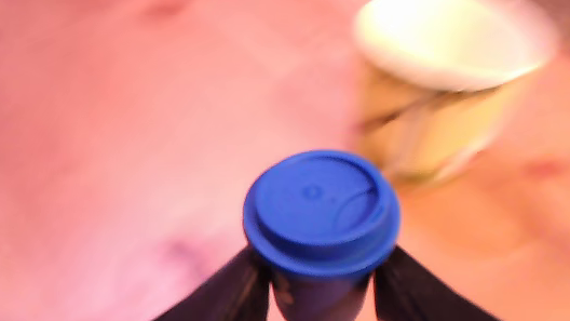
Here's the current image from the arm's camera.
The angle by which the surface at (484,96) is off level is 89°.
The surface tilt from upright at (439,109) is 1°.
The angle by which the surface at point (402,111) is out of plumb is 1°.
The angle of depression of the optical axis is 48°.
